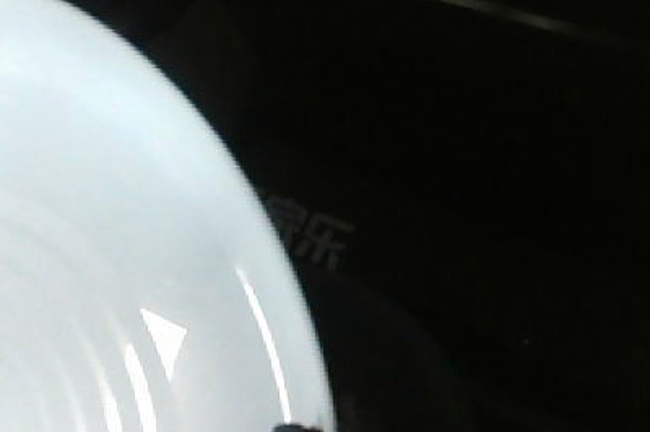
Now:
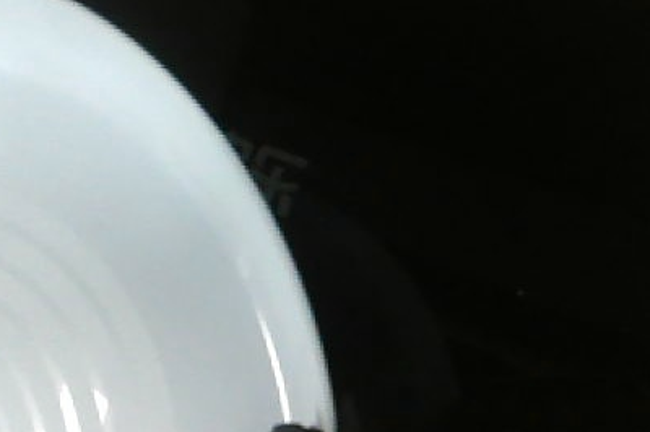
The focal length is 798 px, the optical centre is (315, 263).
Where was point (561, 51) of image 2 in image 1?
[561, 149]
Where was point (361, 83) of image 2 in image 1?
[399, 166]
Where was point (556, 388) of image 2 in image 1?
[551, 419]
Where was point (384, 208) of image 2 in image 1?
[414, 268]
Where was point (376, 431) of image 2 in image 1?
on the gripper
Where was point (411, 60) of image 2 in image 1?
[440, 150]
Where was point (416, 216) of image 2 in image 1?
[441, 275]
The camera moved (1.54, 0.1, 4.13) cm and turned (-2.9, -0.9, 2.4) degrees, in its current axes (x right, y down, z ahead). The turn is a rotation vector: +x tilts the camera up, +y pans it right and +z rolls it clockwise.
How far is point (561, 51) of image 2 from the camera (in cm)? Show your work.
Same point in image 1: (561, 149)
Lens distortion: small
Corrected for the turn = (561, 149) rotated by (2.9, 0.9, -2.4) degrees = (571, 96)
Shift in y = 96 − 51 = 45 px
Pixels from centre = 96 − 263 = -167 px
Depth = (focal length × move down − pixels from centre × move ahead) ÷ shift = (798 × 0.1 − (-167) × 4.13) ÷ 45 = (79.8 − (-689.71)) ÷ 45 = 769.51 ÷ 45 = 17.1 cm
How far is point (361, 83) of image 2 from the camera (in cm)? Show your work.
Same point in image 1: (399, 166)
Lens distortion: small
Corrected for the turn = (399, 166) rotated by (2.9, 0.9, -2.4) degrees = (407, 121)
Shift in x = 407 − 361 = 46 px
Pixels from centre = 407 − 315 = 92 px
Depth = (focal length × move right − pixels from centre × move ahead) ÷ shift = (798 × 1.54 − 92 × 4.13) ÷ 46 = (1228.92 − 379.96) ÷ 46 = 848.96 ÷ 46 = 18.5 cm
